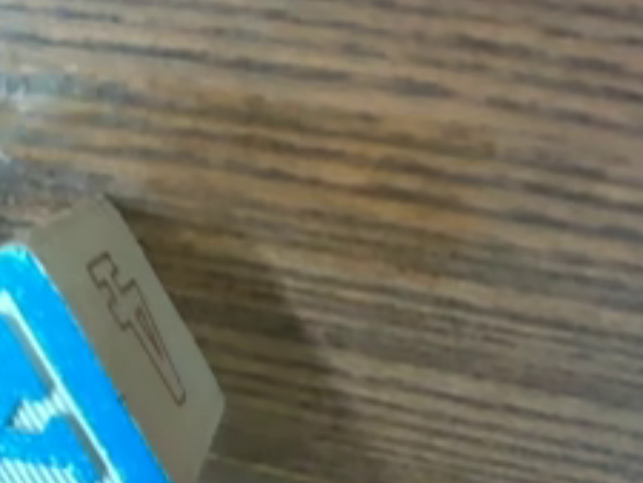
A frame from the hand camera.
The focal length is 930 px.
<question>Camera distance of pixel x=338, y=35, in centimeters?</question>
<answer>approximately 10.5 cm</answer>
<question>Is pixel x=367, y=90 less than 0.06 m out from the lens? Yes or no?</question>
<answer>no</answer>
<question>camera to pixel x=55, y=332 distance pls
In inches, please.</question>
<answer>approximately 3.2 in</answer>
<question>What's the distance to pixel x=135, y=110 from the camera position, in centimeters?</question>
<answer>approximately 10.7 cm</answer>
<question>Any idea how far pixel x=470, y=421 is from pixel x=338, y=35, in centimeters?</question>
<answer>approximately 4.6 cm</answer>
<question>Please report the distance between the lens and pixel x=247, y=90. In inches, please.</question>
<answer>approximately 4.2 in</answer>
